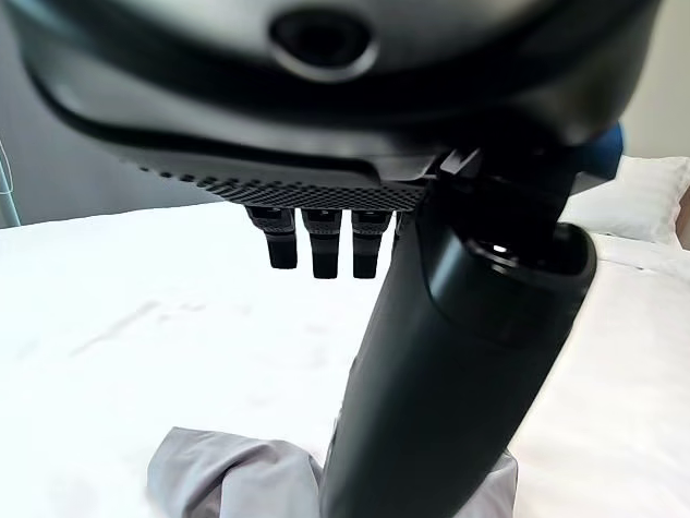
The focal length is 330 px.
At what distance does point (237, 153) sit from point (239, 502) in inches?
8.20

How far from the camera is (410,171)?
7.0cm

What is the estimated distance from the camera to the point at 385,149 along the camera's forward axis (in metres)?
0.066

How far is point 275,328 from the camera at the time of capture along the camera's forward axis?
398 mm

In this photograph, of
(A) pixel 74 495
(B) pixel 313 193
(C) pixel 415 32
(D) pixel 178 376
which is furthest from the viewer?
(D) pixel 178 376

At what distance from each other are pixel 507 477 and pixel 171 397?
28.0cm

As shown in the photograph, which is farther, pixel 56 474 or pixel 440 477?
pixel 56 474

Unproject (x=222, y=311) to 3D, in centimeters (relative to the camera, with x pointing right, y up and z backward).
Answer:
(-15.8, -6.8, -43.2)

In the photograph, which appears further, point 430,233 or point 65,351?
point 65,351

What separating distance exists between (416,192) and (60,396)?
1.228ft

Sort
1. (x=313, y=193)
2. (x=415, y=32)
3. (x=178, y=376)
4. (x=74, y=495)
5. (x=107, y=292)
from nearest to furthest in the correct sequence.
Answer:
(x=415, y=32) → (x=313, y=193) → (x=74, y=495) → (x=178, y=376) → (x=107, y=292)

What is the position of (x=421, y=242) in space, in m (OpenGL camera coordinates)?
(0.015, 0.003, -0.066)

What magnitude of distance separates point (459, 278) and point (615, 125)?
37mm

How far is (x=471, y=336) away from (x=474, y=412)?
0.053ft

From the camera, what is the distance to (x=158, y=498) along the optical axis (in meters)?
0.206

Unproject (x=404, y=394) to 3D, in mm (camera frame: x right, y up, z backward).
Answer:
(12, -28, -66)

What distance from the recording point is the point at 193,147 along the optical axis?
64 millimetres

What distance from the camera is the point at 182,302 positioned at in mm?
452

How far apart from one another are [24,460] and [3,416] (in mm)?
66

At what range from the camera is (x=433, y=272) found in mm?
61

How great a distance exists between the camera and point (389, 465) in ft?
0.229

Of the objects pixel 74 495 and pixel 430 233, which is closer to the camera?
pixel 430 233

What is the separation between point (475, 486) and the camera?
0.227 ft
